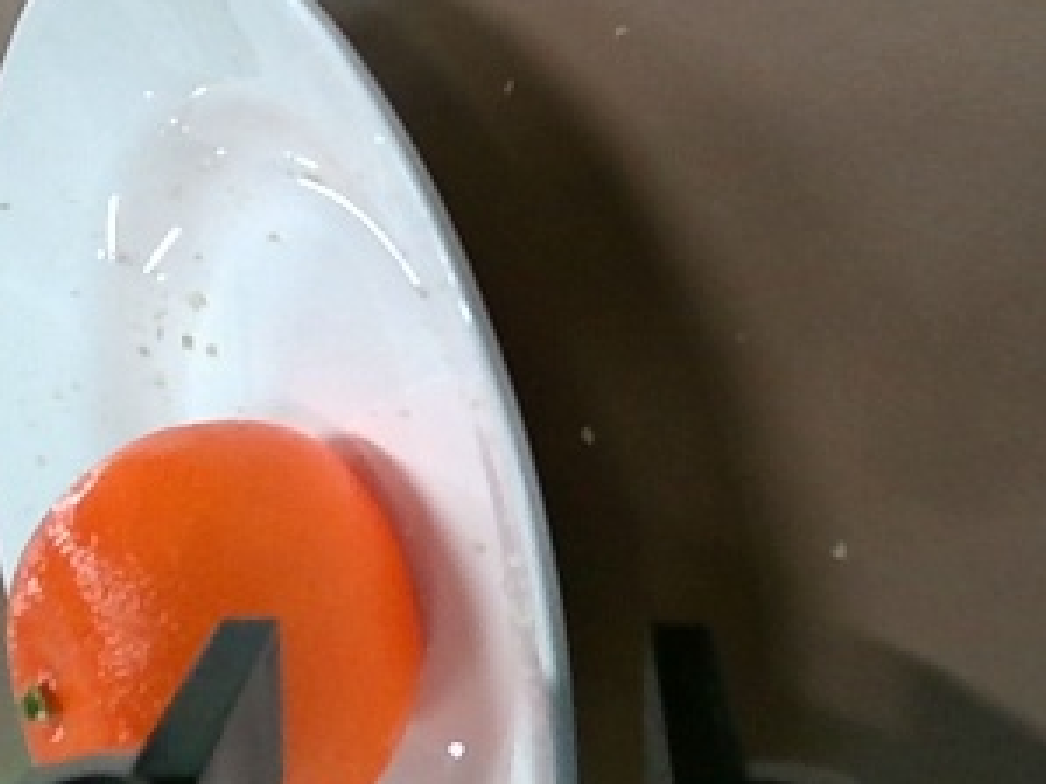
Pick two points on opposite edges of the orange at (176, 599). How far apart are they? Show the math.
True size ≈ 6.9 cm
Endpoints: (37, 531), (408, 714)
Size in the image = √((408 − 37)² + (714 − 531)²) = 414 px
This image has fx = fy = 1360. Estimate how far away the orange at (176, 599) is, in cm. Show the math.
Depth = focal length × true size / size in the image = 1360 × 6.9 / 414 = 22.7 cm
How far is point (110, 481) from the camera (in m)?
0.224
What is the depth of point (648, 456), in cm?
19.6
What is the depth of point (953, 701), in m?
0.160
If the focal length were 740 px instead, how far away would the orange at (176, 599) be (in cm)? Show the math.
Depth = focal length × true size / size in the image = 740 × 6.9 / 414 = 12.3 cm
